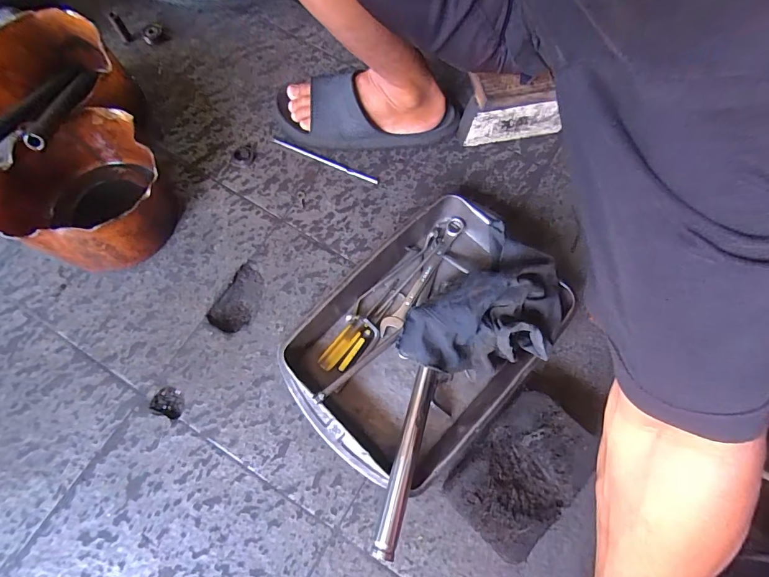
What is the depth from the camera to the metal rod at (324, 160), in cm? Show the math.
Edges: (271, 139), (379, 182)
Actual size parallel to the image plane ~ 18.2 cm
Apparent size = sqrt((379 - 271)**2 + (182 - 139)**2) = 116 px
Focal length ~ 410 px
Distance from the camera = focal length * actual size / apparent size = 410 * 18.2 / 116 = 64.3 cm
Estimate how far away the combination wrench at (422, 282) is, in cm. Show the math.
Edges: (462, 219), (382, 337)
Actual size parallel to the image plane ~ 20.2 cm
Apparent size = sqrt((462 - 382)**2 + (337 - 219)**2) = 143 px
Distance from the camera = focal length * actual size / apparent size = 410 * 20.2 / 143 = 57.9 cm
